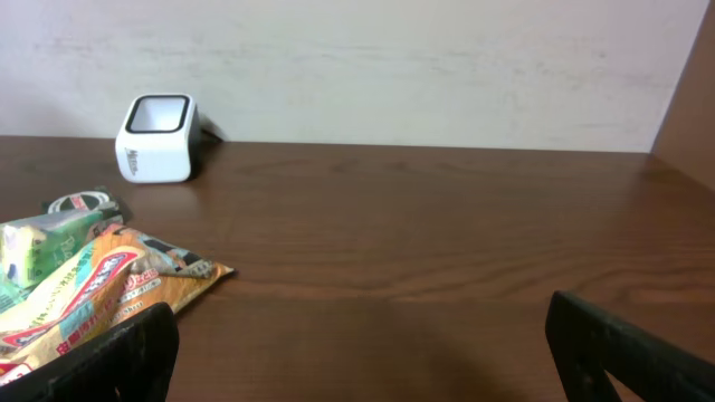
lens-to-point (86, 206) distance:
15.0 inches
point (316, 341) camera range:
11.1 inches
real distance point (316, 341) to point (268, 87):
16.2 inches
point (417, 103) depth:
22.7 inches
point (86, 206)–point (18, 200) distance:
5.3 inches
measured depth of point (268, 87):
22.1 inches
